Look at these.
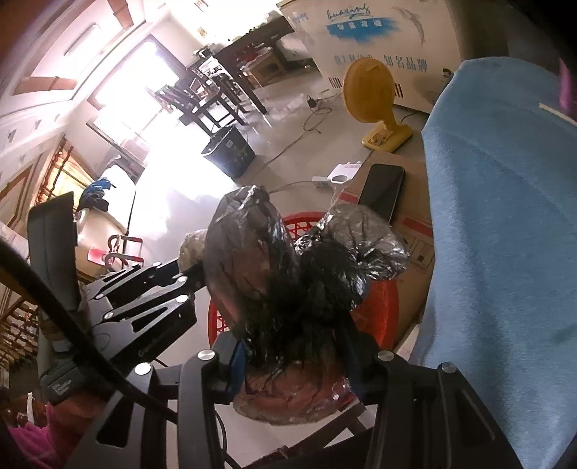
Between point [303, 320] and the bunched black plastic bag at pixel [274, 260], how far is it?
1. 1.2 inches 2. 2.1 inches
1.
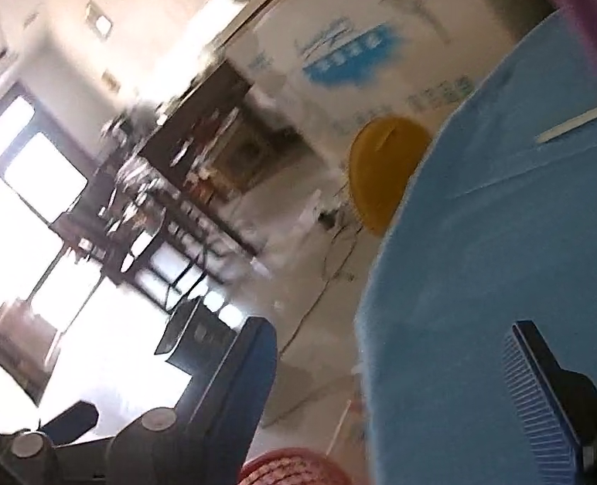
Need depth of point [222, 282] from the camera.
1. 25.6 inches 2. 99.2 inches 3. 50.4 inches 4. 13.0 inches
2.
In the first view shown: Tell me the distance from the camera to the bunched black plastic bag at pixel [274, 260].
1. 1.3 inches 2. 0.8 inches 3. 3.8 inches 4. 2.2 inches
3.
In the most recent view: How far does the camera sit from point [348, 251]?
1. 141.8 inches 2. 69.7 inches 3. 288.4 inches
2.
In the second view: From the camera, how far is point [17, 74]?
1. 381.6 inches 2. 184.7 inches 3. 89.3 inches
2.
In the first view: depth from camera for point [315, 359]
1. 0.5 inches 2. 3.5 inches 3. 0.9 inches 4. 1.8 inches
2.
